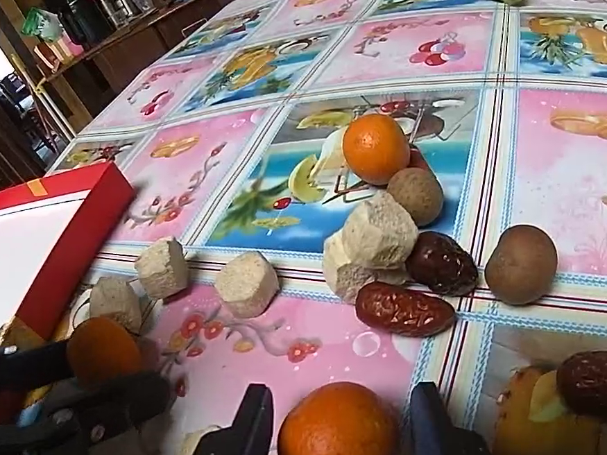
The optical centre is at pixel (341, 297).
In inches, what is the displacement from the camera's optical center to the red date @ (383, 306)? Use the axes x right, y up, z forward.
(0.6, -0.2, 5.4)
